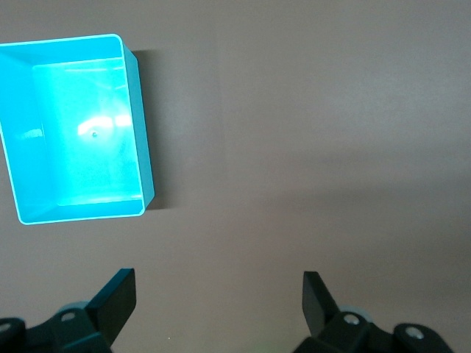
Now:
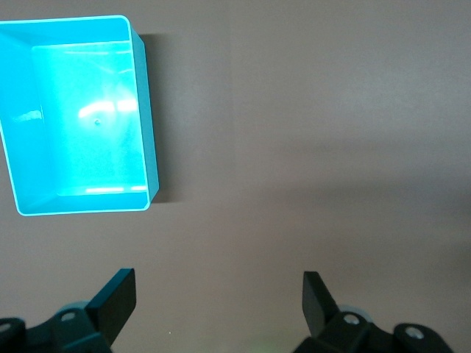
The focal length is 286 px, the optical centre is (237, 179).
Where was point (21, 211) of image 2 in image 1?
[23, 220]
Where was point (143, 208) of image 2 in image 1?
[139, 214]
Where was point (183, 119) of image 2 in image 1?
[176, 129]
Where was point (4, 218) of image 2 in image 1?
[7, 229]
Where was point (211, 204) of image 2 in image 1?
[205, 209]
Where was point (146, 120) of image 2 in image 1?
[140, 131]
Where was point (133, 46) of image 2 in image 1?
[126, 62]
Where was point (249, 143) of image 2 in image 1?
[239, 150]
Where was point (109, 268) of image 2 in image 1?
[108, 274]
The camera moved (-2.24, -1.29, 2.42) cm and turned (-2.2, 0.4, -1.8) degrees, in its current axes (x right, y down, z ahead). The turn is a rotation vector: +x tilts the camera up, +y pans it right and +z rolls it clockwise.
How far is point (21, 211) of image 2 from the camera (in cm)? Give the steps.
In image 1: (23, 220)
Lens distortion: small
Corrected for the turn = (23, 220) rotated by (2.2, -0.4, 1.8) degrees = (20, 202)
Parallax in y = 202 - 211 = -9 px, too small to triangulate
Depth ≈ 50.5 cm
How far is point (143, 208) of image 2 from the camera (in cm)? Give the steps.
In image 1: (139, 214)
Lens distortion: small
Corrected for the turn = (139, 214) rotated by (2.2, -0.4, 1.8) degrees = (136, 200)
Parallax in y = 200 - 208 = -8 px, too small to triangulate
Depth ≈ 49.9 cm
